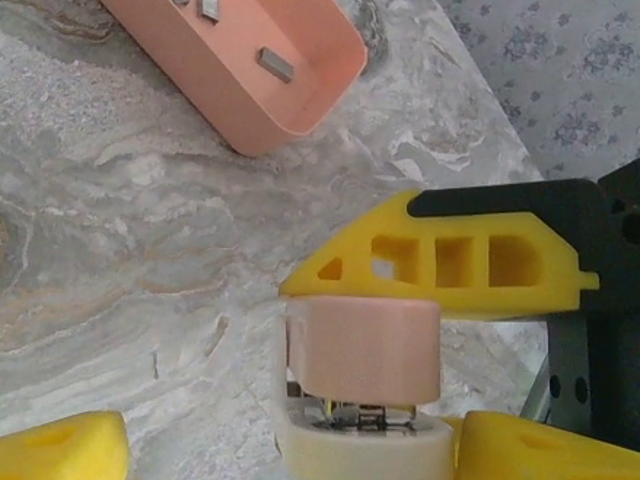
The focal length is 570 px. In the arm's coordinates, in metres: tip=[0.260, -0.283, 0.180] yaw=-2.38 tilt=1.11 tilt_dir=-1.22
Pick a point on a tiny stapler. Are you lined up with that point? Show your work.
Tiny stapler: at (365, 350)
Going straight down, the gripper lands at: (293, 443)
Offset right in the image ≈ 0.001 m
Offset up in the image ≈ 0.011 m
Image right, in the arm's axes = (cos(yaw), sin(yaw)) = (cos(-2.38), sin(-2.38)) = (-0.724, -0.690)
Image up, in the arm's axes = (-sin(yaw), cos(yaw)) = (0.690, -0.724)
Move = offset right * image right + offset up * image up = 0.001 * (-0.724, -0.690) + 0.011 * (0.690, -0.724) = (0.007, -0.009) m
Goal = tip + move = (0.260, -0.283) + (0.007, -0.009) = (0.267, -0.292) m
Length of the move = sqrt(0.007^2 + (-0.009)^2) = 0.011 m
Lined up (within 0.02 m)? 0.011 < 0.02, so yes
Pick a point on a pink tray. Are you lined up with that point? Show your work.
Pink tray: at (301, 105)
Going straight down, the gripper lands at: (293, 443)
Offset right in the image ≈ 0.128 m
Offset up in the image ≈ 0.251 m
Image right, in the arm's axes = (cos(yaw), sin(yaw)) = (cos(-2.38), sin(-2.38)) = (-0.724, -0.690)
Image up, in the arm's axes = (-sin(yaw), cos(yaw)) = (0.690, -0.724)
Move = offset right * image right + offset up * image up = 0.128 * (-0.724, -0.690) + 0.251 * (0.690, -0.724) = (0.081, -0.270) m
Goal = tip + move = (0.260, -0.283) + (0.081, -0.270) = (0.341, -0.553) m
Length of the move = sqrt(0.081^2 + (-0.270)^2) = 0.282 m
Lined up (within 0.02 m)? 0.282 >= 0.02, so no
